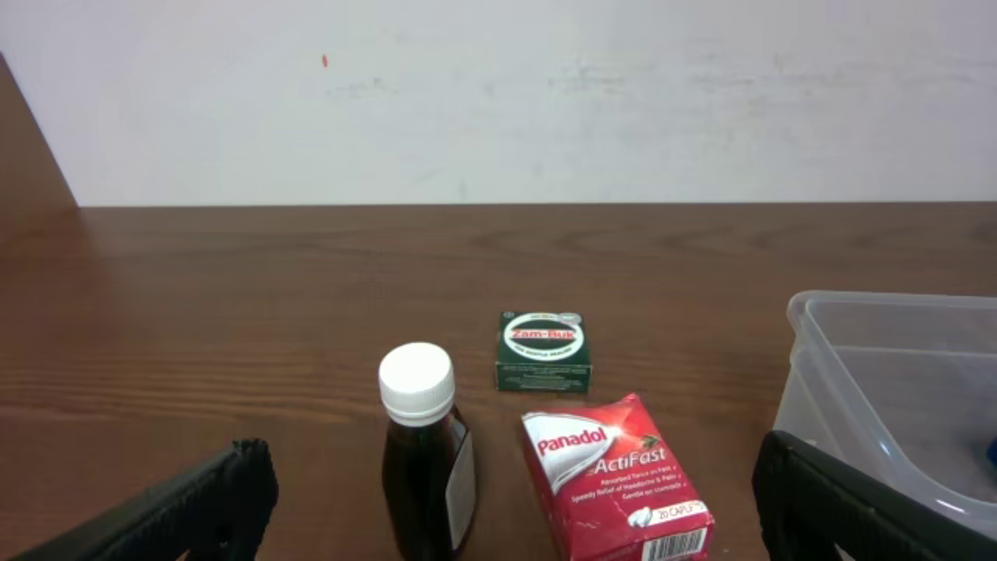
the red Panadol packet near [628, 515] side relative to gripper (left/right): right
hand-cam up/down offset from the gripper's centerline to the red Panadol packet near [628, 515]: down by 12.2 centimetres
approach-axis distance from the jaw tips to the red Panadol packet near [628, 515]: 8.7 centimetres
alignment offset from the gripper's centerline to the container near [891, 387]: right by 21.7 centimetres / down by 10.3 centimetres
